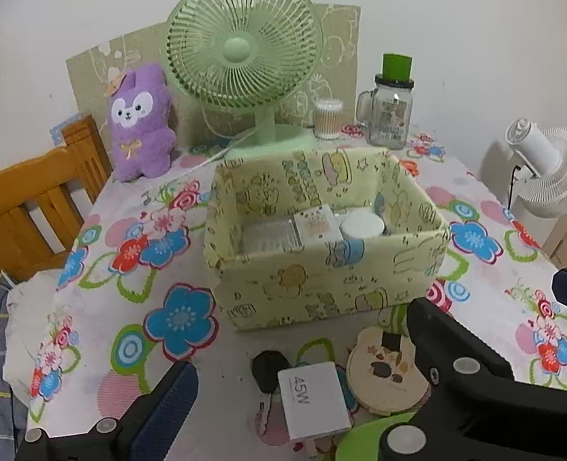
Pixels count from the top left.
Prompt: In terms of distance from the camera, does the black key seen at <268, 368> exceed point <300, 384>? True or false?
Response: True

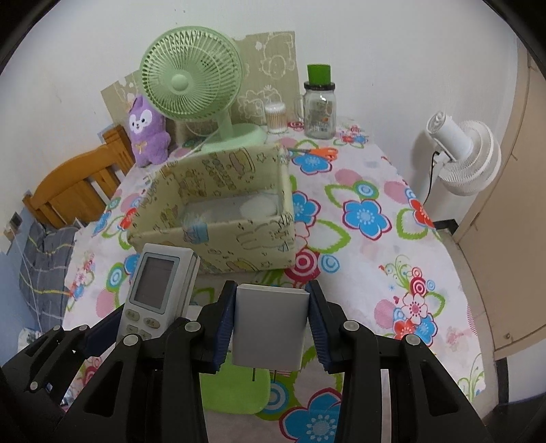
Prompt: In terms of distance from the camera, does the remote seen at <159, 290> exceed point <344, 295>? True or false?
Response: False

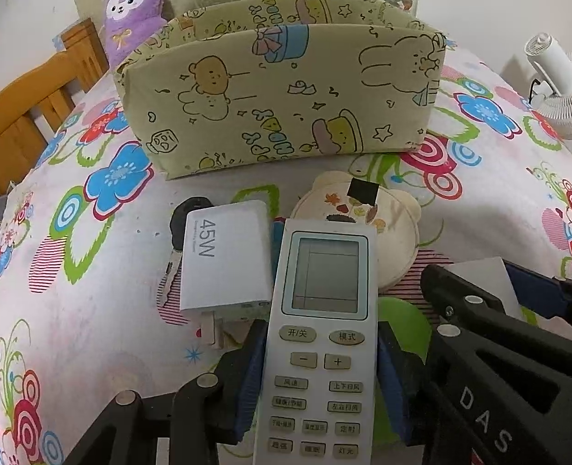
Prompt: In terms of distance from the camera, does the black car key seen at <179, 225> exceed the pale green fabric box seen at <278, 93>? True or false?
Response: True

